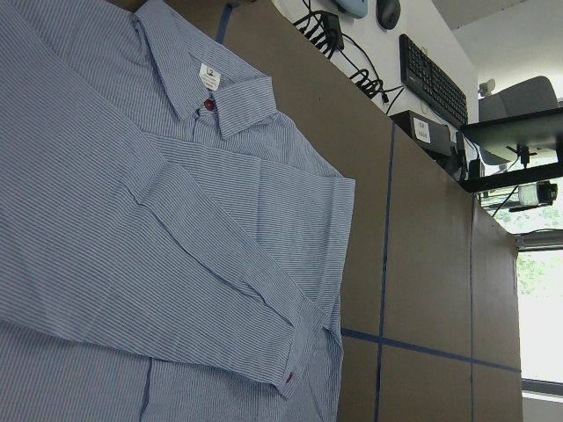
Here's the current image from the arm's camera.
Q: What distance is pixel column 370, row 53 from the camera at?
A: The camera sees pixel column 370, row 53 at a depth of 96.8 cm.
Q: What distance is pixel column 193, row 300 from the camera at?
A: The camera sees pixel column 193, row 300 at a depth of 39.6 cm.
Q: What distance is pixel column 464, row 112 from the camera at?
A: The camera sees pixel column 464, row 112 at a depth of 135.7 cm.
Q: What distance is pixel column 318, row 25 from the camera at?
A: The camera sees pixel column 318, row 25 at a depth of 79.5 cm.
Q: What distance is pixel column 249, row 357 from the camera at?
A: The camera sees pixel column 249, row 357 at a depth of 43.1 cm.
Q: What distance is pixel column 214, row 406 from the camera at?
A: The camera sees pixel column 214, row 406 at a depth of 40.1 cm.
